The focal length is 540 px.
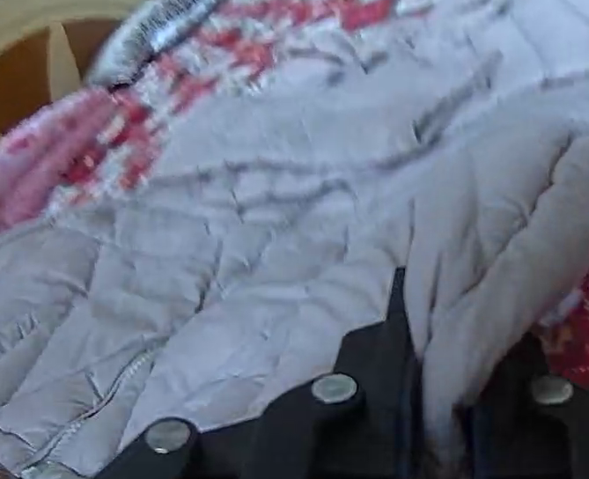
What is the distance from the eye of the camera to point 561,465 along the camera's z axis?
2.56 inches

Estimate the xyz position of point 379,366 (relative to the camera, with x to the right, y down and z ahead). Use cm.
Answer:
(1.4, 2.2, 9.1)

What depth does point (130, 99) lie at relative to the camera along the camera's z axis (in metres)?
1.348

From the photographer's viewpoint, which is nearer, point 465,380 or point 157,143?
point 465,380

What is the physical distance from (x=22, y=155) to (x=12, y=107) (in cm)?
62.5

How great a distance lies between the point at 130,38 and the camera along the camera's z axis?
165.8 centimetres

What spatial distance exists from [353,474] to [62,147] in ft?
4.168

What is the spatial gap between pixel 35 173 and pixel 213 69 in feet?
1.551

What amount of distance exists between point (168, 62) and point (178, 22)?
29.9 centimetres

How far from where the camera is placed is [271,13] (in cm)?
117.0

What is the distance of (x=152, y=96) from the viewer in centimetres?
121.3

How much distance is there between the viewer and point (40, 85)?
169.0 centimetres

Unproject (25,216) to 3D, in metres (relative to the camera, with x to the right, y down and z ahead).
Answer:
(-0.584, -0.025, 1.059)

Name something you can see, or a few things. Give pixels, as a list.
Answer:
- coat (293, 217)

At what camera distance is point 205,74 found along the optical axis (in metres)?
1.063

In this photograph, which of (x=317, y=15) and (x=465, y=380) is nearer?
(x=465, y=380)

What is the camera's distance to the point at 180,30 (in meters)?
1.636
